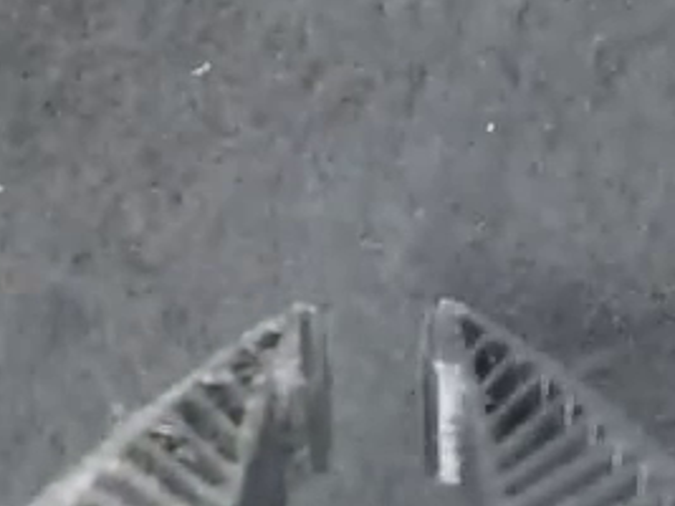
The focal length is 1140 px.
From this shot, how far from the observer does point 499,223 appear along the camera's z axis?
0.140 metres

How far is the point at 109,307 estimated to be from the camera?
147 millimetres

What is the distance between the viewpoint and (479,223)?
0.140m

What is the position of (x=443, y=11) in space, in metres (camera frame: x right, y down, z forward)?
(0.013, -0.030, 0.139)

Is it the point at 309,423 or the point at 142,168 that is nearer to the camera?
the point at 309,423

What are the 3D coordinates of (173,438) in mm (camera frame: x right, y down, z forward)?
(-15, 17, 107)

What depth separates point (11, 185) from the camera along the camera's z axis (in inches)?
5.80

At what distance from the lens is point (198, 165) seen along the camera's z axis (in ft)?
0.473

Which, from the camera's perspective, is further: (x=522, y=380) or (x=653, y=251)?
(x=653, y=251)

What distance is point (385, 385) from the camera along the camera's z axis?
5.63 inches

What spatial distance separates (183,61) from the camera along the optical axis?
14.3cm

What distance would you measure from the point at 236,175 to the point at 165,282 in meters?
0.016

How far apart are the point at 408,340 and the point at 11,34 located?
2.45 inches

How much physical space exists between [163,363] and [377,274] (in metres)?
0.029

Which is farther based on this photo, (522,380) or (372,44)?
(372,44)

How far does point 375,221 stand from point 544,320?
24 mm

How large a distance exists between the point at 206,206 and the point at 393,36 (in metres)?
0.031

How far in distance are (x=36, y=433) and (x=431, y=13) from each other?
0.236ft

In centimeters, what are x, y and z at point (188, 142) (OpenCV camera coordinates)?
(-1.8, -1.4, 14.4)

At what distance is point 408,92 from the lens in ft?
0.460

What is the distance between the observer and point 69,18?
0.145m
